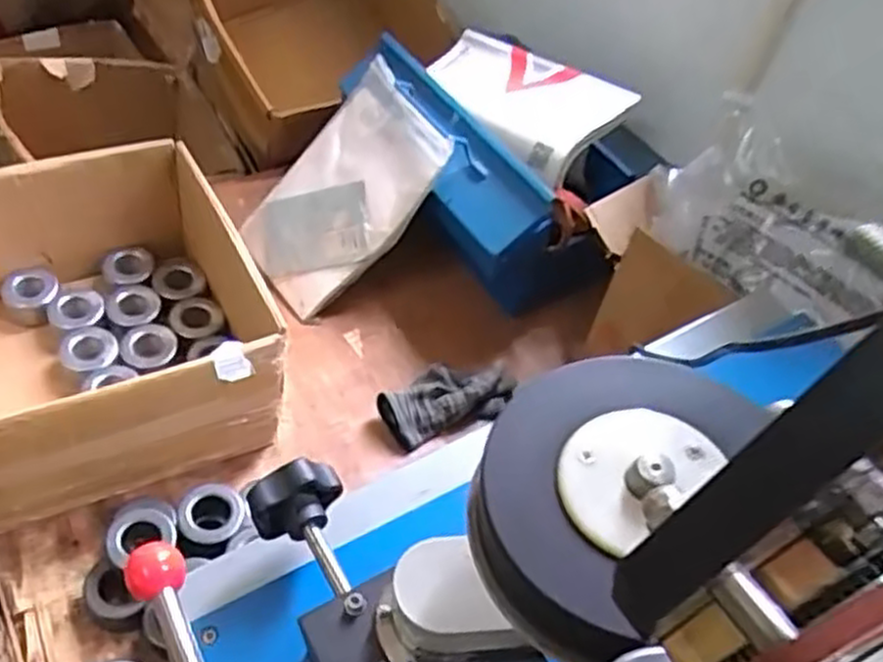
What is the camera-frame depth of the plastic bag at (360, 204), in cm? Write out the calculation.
Edge pixels: (415, 106), (274, 288)
Real span across the line of sight ≈ 28.3 cm
Apparent span = √((415 − 274)² + (288 − 106)²) = 230 px
Focal length ≈ 780 px
Depth = focal length × real span ÷ apparent span = 780 × 28.3 ÷ 230 = 96.0 cm
